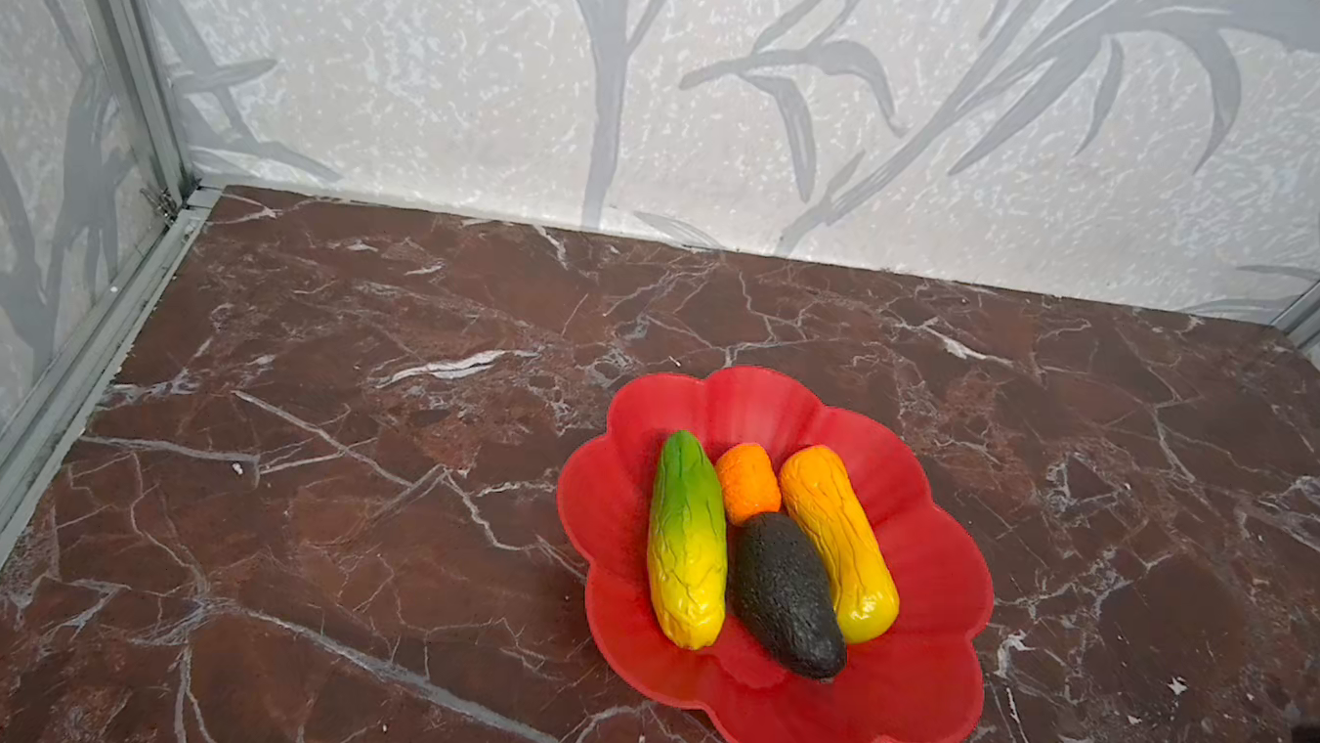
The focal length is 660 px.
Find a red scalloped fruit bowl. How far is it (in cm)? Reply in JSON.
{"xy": [903, 697], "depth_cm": 35.3}
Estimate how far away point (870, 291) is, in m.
0.64
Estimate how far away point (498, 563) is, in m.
0.40
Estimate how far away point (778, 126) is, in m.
0.60
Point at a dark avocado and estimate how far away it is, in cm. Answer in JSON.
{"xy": [779, 594], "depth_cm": 36.4}
